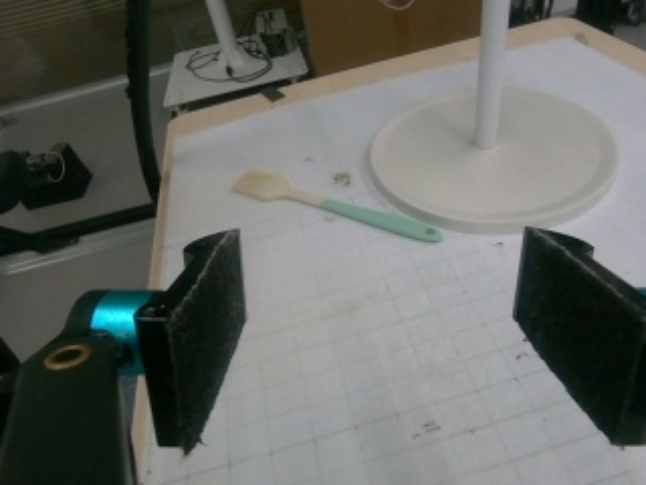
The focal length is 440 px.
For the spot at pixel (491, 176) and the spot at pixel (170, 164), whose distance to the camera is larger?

the spot at pixel (170, 164)

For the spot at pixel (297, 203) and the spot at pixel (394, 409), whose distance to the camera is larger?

the spot at pixel (297, 203)

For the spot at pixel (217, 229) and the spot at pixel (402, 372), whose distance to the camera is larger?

the spot at pixel (217, 229)

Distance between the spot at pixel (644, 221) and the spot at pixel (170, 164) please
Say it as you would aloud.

forty-five centimetres

